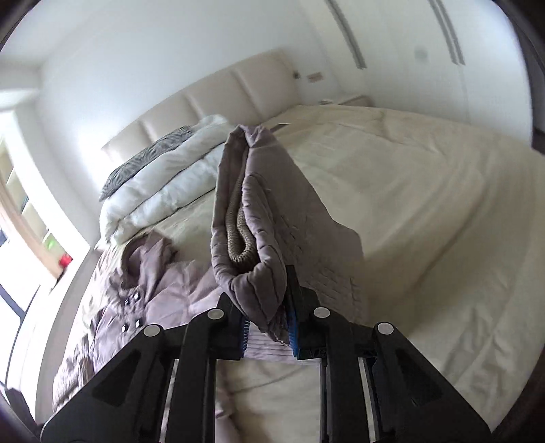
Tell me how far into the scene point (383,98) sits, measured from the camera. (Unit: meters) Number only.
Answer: 1.449
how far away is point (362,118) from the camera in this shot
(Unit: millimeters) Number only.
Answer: 826
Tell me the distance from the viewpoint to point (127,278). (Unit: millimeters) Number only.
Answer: 531
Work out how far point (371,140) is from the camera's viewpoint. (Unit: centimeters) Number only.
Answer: 62.6
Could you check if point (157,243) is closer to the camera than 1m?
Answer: Yes
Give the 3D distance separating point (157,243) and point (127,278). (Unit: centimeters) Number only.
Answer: 16.3
